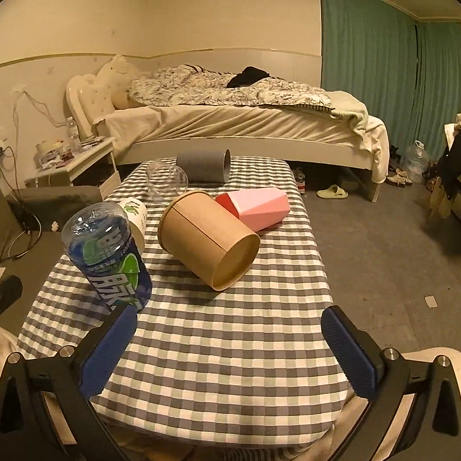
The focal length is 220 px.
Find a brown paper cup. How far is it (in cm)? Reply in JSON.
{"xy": [198, 232], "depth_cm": 21.4}
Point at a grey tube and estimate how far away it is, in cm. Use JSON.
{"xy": [204, 167], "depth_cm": 41.1}
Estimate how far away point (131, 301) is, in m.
0.207
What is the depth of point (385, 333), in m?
0.655
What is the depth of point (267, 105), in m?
1.088
